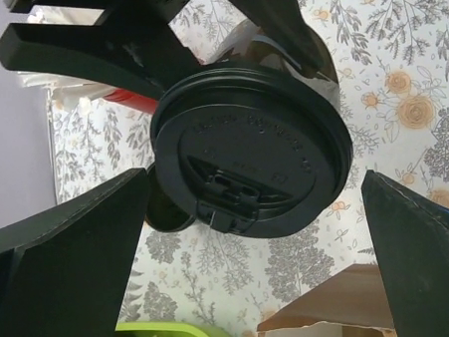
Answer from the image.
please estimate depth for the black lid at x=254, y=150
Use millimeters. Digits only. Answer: 157
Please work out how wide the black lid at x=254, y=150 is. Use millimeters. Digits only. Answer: 82
